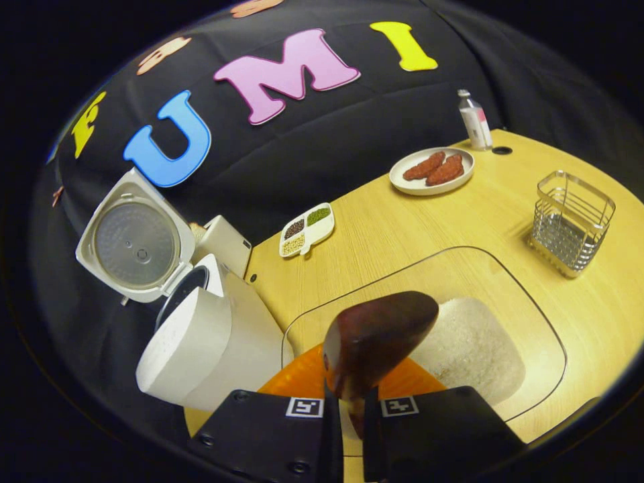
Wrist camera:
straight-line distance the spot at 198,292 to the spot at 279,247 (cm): 36.7
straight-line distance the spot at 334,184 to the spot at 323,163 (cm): 8.6
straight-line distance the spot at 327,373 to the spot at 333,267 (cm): 29.7
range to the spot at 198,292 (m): 0.183
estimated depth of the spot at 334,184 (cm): 64.9
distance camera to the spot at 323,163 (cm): 60.4
